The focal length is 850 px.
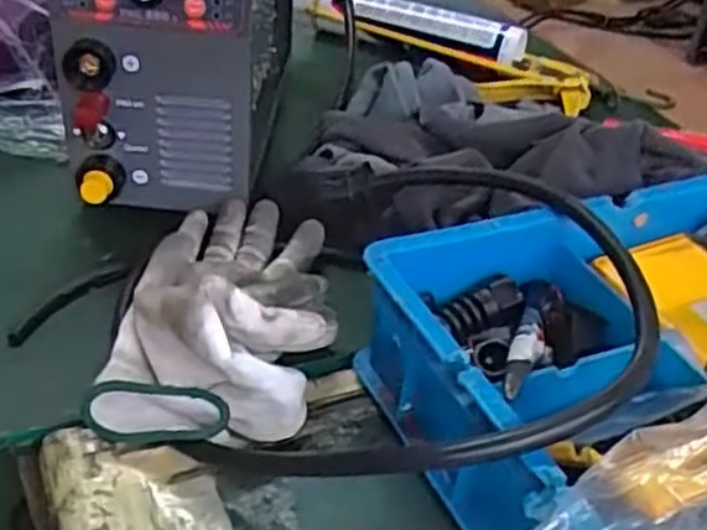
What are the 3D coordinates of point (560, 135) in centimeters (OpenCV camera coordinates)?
(14.4, -9.1, 59.9)

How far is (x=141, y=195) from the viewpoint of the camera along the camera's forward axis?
23.50 inches

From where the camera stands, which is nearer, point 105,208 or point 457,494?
point 457,494

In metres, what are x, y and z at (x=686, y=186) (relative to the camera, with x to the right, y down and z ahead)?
(0.216, -0.051, 0.558)

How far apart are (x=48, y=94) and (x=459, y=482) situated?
0.48m

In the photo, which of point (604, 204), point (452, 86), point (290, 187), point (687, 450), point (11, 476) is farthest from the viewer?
point (11, 476)

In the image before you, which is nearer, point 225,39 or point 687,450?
point 687,450

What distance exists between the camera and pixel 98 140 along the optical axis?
0.57 metres

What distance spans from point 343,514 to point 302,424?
0.06 m

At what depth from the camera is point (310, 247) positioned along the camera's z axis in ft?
1.88

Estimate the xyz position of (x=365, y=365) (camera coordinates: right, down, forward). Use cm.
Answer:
(0.7, 6.0, 50.3)

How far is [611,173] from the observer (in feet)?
1.83

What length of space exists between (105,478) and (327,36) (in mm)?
628

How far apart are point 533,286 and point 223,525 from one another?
224mm

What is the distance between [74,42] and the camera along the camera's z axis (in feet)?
1.73

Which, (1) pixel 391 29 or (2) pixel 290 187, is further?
(1) pixel 391 29

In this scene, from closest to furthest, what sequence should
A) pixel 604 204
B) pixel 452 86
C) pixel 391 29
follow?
pixel 604 204 < pixel 452 86 < pixel 391 29

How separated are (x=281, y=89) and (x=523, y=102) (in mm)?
227

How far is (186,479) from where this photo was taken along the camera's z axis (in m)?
0.43

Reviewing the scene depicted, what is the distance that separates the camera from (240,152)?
1.899ft

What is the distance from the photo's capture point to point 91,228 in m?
0.61

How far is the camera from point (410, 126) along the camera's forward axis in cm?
65.1

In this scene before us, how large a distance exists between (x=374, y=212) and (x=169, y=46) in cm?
17.3
